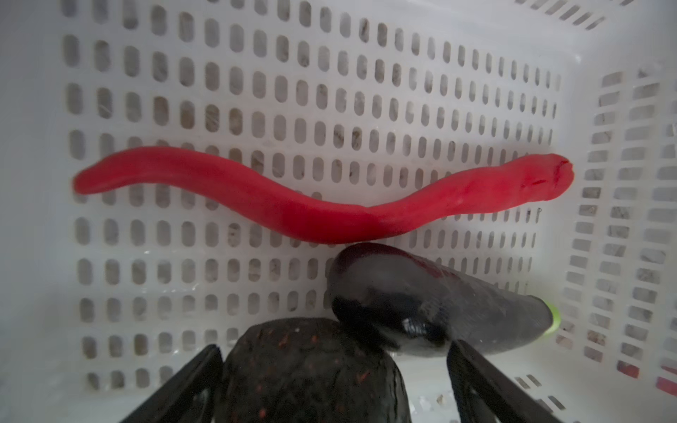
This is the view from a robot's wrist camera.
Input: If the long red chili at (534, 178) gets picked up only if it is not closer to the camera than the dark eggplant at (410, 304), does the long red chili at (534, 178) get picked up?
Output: Yes.
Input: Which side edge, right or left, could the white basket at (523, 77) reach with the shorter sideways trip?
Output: Right.
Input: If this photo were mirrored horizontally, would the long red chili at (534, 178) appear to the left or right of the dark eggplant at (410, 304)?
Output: Left.
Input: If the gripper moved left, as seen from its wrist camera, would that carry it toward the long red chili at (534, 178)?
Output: No.
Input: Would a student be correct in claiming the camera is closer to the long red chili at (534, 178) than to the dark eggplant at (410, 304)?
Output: No.
